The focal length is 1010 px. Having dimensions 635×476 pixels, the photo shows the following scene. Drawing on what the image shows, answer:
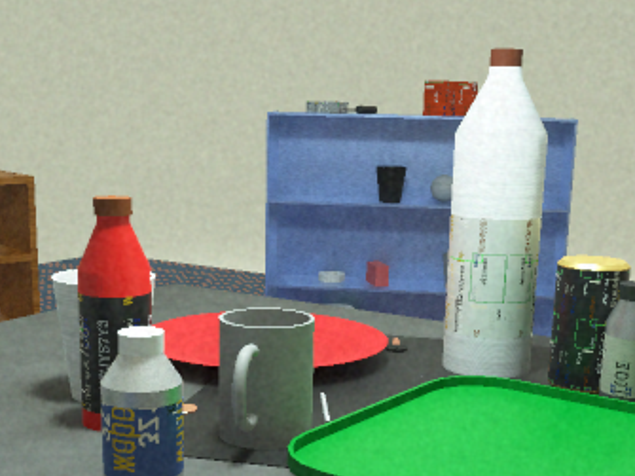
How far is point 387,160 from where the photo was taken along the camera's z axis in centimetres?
259.1

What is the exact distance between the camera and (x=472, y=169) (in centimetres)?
96.5

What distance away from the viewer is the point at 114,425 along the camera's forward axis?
0.647 metres

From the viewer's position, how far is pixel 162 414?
2.125 ft

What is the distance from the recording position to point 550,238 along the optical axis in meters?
2.574

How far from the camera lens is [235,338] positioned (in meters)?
0.755

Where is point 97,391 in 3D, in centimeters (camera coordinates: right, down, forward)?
(-17.5, 12.2, 79.1)

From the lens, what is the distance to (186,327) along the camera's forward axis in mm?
1106

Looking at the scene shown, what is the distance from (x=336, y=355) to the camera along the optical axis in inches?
40.74

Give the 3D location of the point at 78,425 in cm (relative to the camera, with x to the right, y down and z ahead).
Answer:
(-19.5, 15.3, 80.9)

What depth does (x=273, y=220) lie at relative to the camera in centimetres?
257.7
